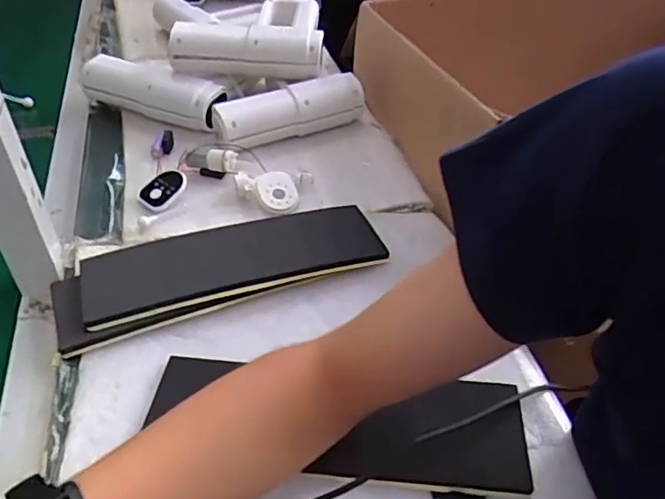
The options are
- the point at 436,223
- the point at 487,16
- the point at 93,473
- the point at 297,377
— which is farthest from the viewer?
the point at 487,16

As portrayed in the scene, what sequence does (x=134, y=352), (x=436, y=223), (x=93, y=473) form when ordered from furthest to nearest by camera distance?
(x=436, y=223) > (x=134, y=352) > (x=93, y=473)

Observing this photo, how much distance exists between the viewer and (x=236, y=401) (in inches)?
14.98

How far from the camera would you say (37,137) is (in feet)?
2.707

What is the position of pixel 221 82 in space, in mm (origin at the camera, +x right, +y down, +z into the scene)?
(-166, -249, 856)

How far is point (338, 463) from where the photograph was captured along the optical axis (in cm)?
42.1

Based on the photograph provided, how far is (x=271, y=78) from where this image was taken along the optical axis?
0.873 metres

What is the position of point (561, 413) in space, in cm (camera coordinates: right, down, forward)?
(19.2, 13.8, 48.2)

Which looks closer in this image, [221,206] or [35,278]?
[35,278]

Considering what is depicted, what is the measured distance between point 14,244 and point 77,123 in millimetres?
474

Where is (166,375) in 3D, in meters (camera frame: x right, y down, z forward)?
(-0.146, 0.111, 0.505)

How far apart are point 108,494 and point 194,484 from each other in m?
0.052

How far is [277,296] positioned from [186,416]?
8.17 inches

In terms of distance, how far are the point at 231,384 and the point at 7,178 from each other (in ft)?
0.901

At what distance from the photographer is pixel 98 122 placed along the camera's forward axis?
823 millimetres

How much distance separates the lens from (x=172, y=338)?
1.716 feet

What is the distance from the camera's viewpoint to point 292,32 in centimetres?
84.2

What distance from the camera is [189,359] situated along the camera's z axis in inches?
20.25

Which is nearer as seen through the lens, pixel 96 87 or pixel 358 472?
pixel 358 472

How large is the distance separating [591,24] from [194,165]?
83.0 cm

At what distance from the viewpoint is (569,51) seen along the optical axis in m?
1.153

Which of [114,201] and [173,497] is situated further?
[114,201]

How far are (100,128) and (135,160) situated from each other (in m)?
0.067
